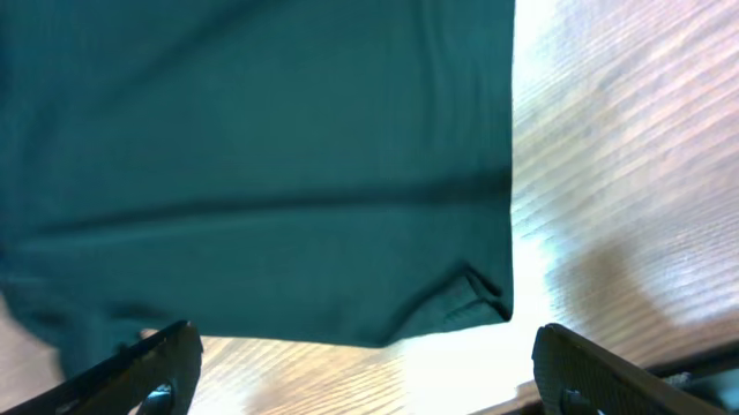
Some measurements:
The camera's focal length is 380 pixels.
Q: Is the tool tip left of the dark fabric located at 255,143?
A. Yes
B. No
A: B. No
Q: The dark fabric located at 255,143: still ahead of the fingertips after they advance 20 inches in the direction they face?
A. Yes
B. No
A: B. No
